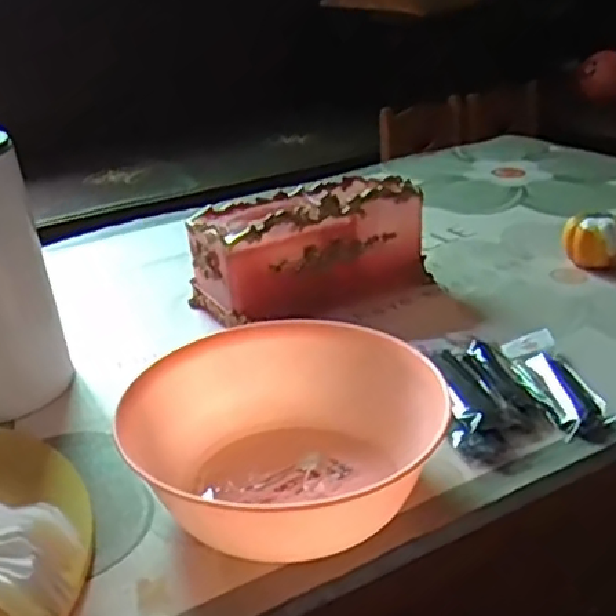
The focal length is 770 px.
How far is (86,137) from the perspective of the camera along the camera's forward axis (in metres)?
2.133

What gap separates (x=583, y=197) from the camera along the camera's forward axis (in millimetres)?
1192

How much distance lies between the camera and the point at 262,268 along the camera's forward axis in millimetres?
826

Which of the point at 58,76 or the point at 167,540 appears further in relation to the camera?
the point at 58,76

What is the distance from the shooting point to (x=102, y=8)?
2.003m

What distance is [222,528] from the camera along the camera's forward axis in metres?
0.545

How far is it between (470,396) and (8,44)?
1.767 meters

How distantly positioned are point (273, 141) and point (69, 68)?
0.578m

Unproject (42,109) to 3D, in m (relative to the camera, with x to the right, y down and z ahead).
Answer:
(-0.724, -0.540, 2.079)

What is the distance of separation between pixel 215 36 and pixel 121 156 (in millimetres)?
422

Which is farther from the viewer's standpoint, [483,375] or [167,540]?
[483,375]

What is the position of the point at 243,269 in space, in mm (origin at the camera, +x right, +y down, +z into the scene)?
(-70, -41, 824)

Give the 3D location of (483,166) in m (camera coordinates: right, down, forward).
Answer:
(0.302, -0.245, 1.342)

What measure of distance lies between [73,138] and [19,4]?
1.172ft

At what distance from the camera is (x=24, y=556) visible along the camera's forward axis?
459mm

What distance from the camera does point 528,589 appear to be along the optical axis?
78.9 centimetres

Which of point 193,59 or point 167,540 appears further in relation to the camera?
point 193,59

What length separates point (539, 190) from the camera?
1.211 metres

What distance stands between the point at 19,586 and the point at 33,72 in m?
1.856

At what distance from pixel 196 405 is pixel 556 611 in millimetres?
442

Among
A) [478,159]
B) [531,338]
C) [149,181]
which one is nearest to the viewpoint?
[531,338]

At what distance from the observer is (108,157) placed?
216.8 cm

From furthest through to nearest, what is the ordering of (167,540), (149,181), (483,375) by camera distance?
1. (149,181)
2. (483,375)
3. (167,540)
